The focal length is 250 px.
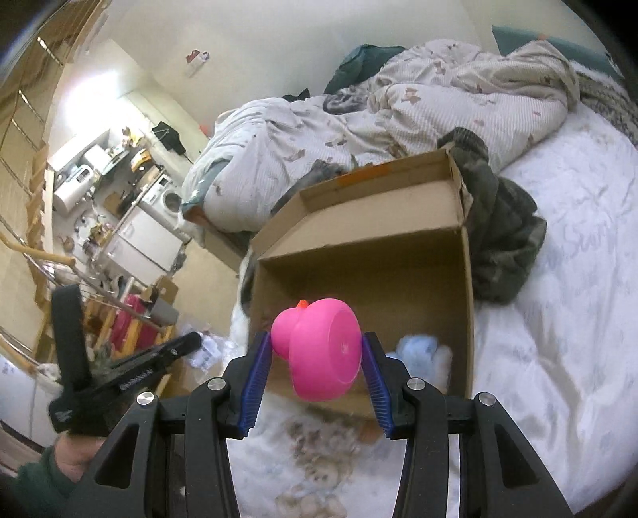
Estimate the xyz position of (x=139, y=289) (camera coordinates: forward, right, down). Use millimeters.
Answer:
(2005, -1789, 137)

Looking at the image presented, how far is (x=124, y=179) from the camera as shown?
88.66 inches

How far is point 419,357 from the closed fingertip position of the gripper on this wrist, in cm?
15.7

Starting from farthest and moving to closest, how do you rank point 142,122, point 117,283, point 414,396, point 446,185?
point 142,122 → point 117,283 → point 446,185 → point 414,396

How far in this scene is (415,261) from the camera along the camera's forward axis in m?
0.301

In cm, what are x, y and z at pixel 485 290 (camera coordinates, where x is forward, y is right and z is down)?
(25.8, 21.4, 1.8)

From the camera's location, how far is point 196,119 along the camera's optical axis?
4.691 feet

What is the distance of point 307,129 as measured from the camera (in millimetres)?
733

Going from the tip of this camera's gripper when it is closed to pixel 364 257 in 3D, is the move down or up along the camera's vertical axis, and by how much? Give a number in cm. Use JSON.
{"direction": "up", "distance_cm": 6.0}

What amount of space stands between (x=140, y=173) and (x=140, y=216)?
2.325 feet

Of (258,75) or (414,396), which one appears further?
(258,75)

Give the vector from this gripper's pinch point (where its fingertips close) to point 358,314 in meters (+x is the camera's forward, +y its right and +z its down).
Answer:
(0.224, 0.060, 0.019)

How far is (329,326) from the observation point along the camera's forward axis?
0.095 metres

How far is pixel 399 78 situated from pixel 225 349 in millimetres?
1014

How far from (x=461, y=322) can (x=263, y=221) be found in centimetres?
48.0

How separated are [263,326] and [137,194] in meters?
3.108

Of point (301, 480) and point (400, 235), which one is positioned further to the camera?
point (301, 480)

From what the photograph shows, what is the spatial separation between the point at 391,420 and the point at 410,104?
1.738 ft

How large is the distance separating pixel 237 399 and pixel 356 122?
0.707 meters

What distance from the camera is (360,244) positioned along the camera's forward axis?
0.270 m

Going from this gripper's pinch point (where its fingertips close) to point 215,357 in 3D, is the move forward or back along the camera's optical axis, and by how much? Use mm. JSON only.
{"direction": "forward", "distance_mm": 118}

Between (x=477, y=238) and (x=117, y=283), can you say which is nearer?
(x=477, y=238)

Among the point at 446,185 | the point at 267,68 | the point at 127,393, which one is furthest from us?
the point at 267,68

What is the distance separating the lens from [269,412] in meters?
0.355

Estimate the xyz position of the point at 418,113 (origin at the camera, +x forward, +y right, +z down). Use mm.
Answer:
(367, 194, -314)

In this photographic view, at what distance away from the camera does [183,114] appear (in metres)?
2.628

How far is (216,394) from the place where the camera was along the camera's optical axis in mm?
68
